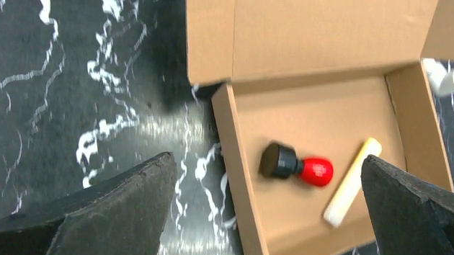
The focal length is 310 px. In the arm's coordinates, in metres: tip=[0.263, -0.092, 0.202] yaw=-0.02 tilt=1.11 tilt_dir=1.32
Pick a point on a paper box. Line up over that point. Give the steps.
Paper box: pixel (317, 21)
Where the gripper would land: (192, 171)
Offset right in the image: about 0.090 m
Offset up in the image: about 0.139 m
Image right, in the arm's axes = (cos(yaw), sin(yaw)) = (cos(-0.02), sin(-0.02)) = (1.000, -0.020)
Image up, in the arm's axes = (-sin(yaw), cos(yaw)) = (0.020, 1.000)
Move = offset right * image right + offset up * image up = 0.090 * (1.000, -0.020) + 0.139 * (0.020, 1.000) = (0.093, 0.137) m
New position = tip + move = (0.263, -0.092) + (0.093, 0.137) = (0.356, 0.045) m
Length of the move = sqrt(0.093^2 + 0.137^2) = 0.166 m
Lined up already (within 0.02 m)? 0.166 >= 0.02, so no
